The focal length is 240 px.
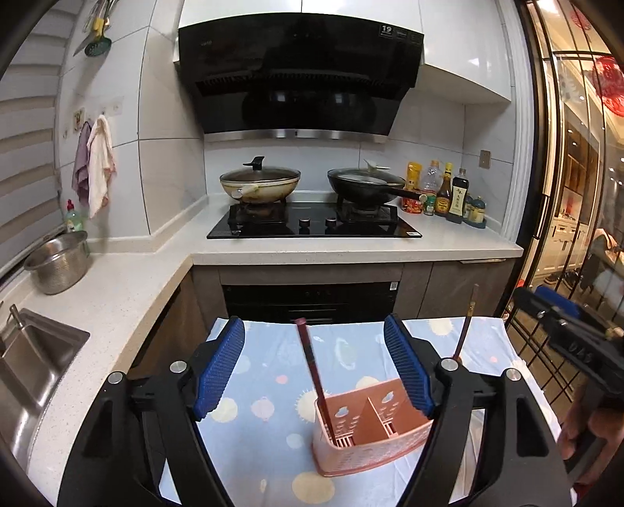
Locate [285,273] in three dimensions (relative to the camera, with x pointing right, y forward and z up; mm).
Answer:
(-82, 724, -60)

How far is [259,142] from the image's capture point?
1.067 m

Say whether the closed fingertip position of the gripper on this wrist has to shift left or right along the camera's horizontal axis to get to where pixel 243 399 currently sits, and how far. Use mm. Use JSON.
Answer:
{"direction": "left", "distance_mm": 109}

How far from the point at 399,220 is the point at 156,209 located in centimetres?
92.3

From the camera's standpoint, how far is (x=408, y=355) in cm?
8.5

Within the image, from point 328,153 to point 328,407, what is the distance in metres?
1.125

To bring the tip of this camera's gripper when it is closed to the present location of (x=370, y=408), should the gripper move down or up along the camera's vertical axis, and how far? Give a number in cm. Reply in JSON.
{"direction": "down", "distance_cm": 13.3}

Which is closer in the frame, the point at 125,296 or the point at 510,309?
the point at 125,296

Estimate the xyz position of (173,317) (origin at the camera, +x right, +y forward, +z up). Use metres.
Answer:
(-0.371, 0.549, -0.172)

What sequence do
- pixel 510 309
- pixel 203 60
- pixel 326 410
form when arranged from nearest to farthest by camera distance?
pixel 326 410
pixel 203 60
pixel 510 309

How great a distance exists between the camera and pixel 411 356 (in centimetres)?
8.2

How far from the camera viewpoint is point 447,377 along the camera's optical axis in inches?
2.57

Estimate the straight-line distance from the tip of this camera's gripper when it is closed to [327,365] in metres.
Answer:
0.315

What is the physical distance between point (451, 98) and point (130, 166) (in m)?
1.526

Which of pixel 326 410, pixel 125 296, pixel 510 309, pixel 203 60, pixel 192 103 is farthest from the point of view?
pixel 510 309

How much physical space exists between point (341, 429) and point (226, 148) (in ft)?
3.946

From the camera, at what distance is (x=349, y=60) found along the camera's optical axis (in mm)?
642

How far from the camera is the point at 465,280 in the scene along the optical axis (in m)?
0.813

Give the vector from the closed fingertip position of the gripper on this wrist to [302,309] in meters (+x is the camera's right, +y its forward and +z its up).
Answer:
(-0.036, 0.664, -0.153)

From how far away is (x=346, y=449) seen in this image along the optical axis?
154 millimetres

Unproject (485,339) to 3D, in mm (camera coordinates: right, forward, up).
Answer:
(404, 429, -202)

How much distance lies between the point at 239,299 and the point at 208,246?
0.661 feet

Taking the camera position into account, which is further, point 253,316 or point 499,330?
point 253,316

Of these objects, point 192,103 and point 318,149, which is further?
point 318,149

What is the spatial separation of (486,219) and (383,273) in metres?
0.755

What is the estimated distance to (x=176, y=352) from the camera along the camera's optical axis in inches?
21.22

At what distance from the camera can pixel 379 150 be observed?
44.62 inches
